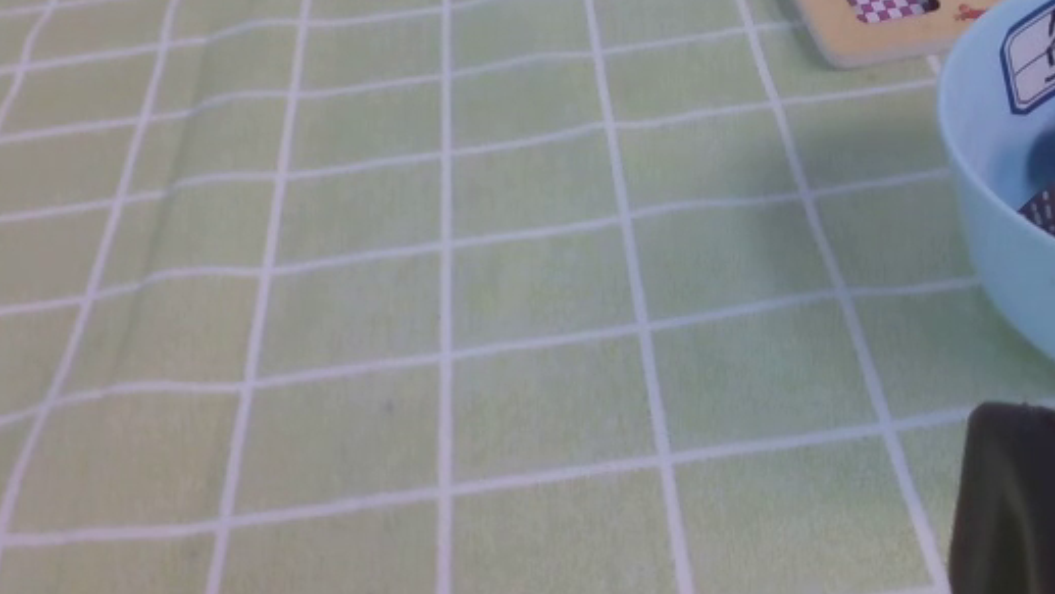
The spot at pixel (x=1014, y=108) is 0.8 inches above the tabletop.
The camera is 8.5 inches above the tabletop.
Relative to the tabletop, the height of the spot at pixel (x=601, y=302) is 0.0 inches.
